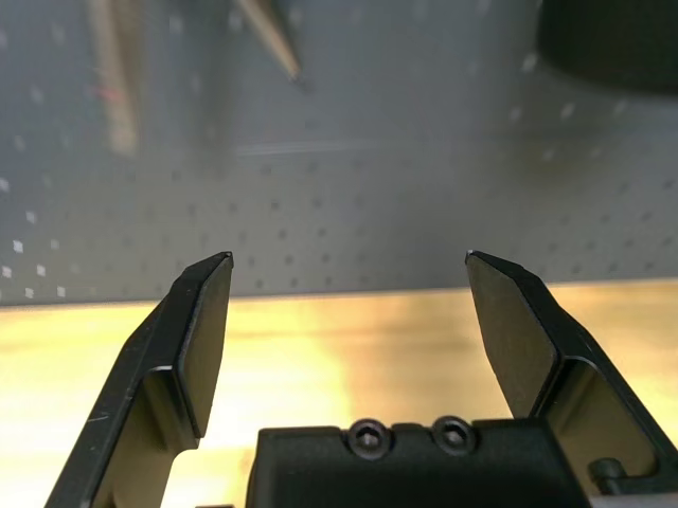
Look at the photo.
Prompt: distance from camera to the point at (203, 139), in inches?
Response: 8.2 in

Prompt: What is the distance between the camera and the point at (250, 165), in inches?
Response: 8.7 in

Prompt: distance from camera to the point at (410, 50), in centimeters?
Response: 17.7 cm

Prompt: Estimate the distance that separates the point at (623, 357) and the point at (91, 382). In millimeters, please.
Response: 342 mm

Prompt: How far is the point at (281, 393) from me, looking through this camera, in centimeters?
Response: 26.6 cm

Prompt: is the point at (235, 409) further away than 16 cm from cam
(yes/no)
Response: Yes

